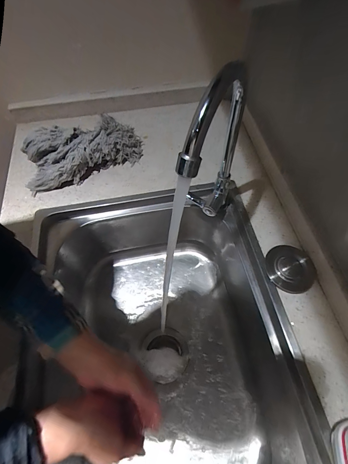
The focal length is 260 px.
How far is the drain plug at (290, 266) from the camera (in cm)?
45.7
